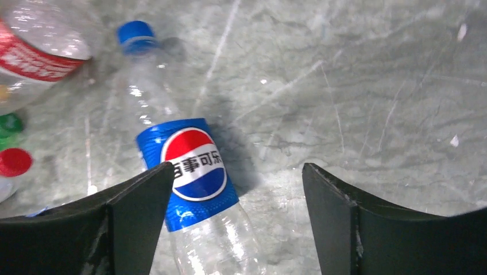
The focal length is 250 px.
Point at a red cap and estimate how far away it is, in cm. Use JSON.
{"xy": [15, 158], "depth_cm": 28.2}
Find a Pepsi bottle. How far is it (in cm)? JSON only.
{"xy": [203, 227], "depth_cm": 16.9}
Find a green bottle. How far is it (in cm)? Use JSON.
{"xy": [11, 121], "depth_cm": 31.8}
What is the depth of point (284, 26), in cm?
19.0
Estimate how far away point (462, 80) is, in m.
0.151
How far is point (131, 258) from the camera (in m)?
0.097
